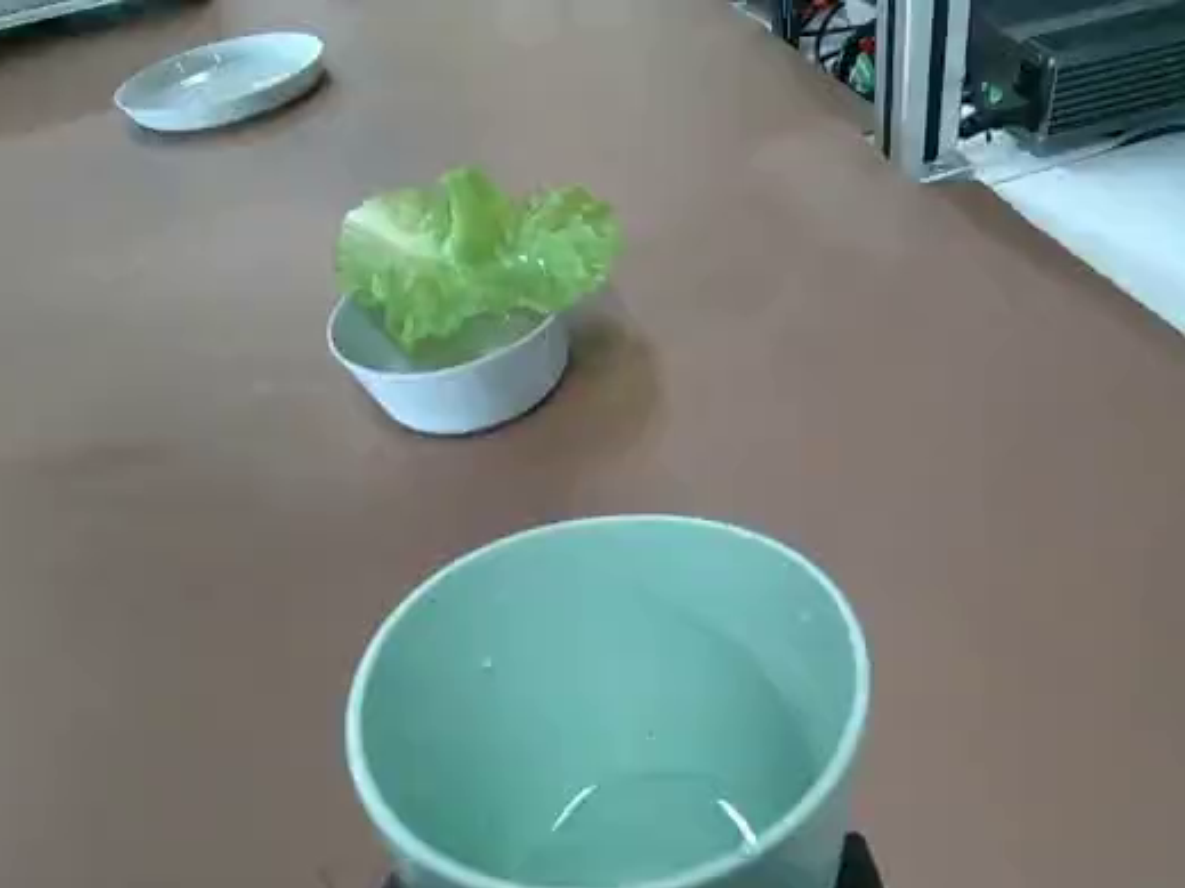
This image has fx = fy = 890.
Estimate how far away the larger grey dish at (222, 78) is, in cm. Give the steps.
True size ~ 17.3 cm
Edges: (124, 112), (322, 55)
Size in the image = sqrt((322 - 124)**2 + (112 - 55)**2) = 206 px
Distance from the camera = focal length * true size / size in the image = 890 * 17.3 / 206 = 74.7 cm
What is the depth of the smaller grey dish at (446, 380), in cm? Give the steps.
True size ~ 10.2 cm
Edges: (338, 361), (561, 380)
Size in the image = sqrt((561 - 338)**2 + (380 - 361)**2) = 224 px
Distance from the camera = focal length * true size / size in the image = 890 * 10.2 / 224 = 40.5 cm
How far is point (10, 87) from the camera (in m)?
0.891
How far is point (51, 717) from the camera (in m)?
0.344
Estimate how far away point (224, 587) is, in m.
0.381
